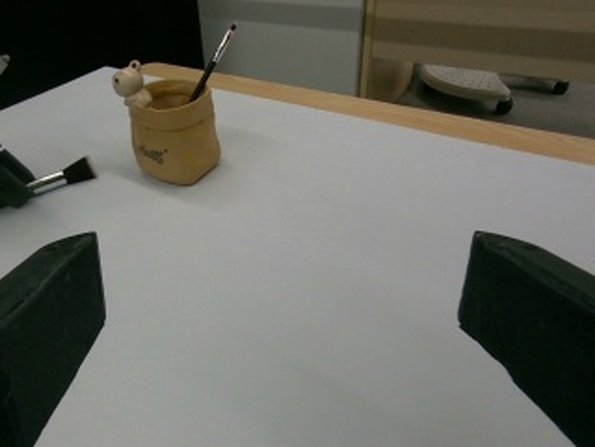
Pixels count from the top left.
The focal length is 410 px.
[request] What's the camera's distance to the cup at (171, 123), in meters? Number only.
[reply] 0.342
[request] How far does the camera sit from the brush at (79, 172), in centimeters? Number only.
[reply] 40.0
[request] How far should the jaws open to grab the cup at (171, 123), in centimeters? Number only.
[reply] 7.4
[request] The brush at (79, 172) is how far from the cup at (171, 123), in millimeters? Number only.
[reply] 123
